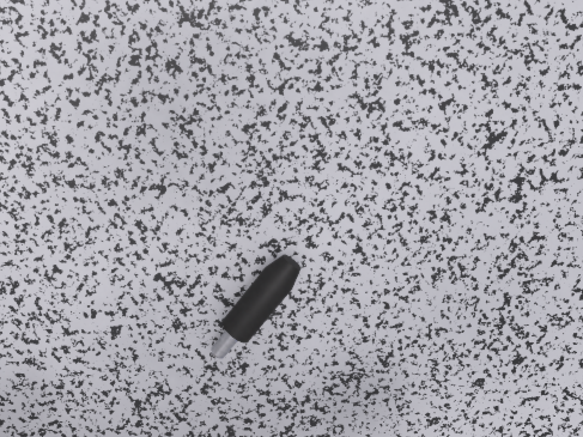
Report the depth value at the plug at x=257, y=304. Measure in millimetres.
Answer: 206 millimeters
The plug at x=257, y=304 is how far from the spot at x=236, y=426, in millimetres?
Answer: 57 millimeters
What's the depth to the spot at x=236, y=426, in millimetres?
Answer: 234 millimeters
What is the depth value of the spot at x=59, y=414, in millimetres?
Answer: 225 millimeters
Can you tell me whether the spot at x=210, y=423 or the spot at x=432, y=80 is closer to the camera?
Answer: The spot at x=432, y=80
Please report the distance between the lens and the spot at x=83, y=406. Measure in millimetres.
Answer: 225 millimeters
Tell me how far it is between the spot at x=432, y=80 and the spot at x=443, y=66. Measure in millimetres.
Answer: 5 millimeters
